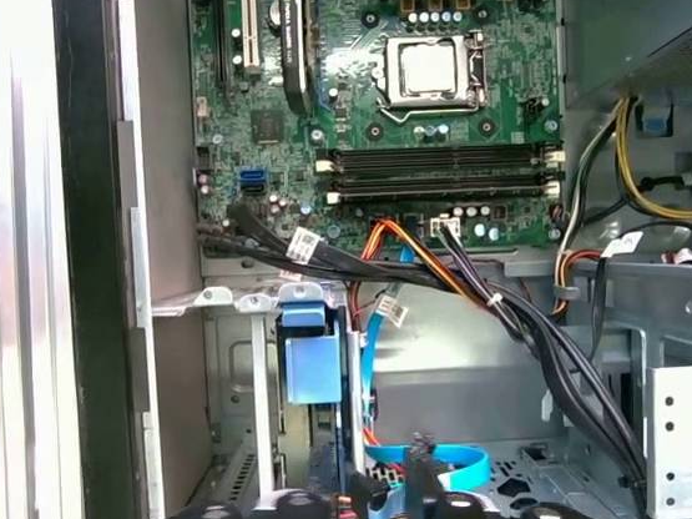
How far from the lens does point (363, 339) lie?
0.272 meters

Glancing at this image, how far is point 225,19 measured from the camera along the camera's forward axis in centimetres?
32.6

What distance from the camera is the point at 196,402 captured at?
31.0 centimetres

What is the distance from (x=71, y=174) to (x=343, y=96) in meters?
0.201

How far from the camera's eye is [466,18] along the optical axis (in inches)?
13.08

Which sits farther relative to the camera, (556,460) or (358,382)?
(556,460)

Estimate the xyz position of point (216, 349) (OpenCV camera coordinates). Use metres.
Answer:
(-0.091, 0.063, 0.343)

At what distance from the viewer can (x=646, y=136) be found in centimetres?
34.6

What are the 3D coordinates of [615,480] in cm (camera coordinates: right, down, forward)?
(15.9, 13.1, 28.7)

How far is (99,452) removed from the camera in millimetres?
173

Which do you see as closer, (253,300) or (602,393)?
(253,300)

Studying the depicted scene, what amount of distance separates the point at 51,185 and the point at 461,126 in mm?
289

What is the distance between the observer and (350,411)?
8.05 inches

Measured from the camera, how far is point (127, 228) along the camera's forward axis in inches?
7.03

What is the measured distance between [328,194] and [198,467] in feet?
0.611

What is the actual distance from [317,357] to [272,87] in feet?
0.686

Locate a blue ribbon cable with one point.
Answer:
(471, 473)

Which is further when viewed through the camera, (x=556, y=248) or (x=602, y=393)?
(x=556, y=248)
